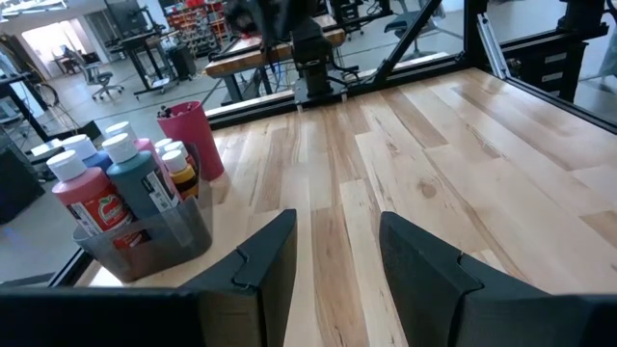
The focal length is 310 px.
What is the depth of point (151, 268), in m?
0.383
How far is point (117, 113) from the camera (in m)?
4.573
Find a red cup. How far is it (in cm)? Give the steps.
Pixel: (185, 128)
Opposite edges: (176, 106), (210, 180)
Size in the image = √((210 − 176)² + (180 − 106)²) = 81 px
Physical size ≈ 14.1 cm
Distance = focal length × physical size / size in the image = 310 × 14.1 / 81 = 54.0 cm
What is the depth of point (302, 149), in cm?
57.9
